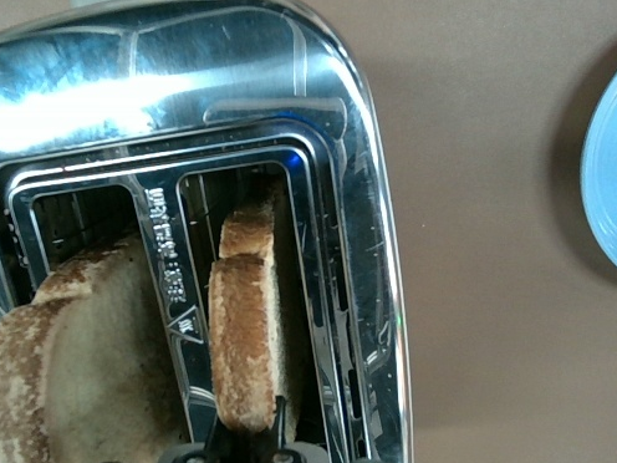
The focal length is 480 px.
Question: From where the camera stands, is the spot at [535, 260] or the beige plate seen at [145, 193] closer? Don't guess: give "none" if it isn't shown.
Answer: none

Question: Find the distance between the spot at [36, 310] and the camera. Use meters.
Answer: 0.142 metres

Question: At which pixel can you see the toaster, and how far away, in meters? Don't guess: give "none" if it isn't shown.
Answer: [167, 61], 0.145 metres

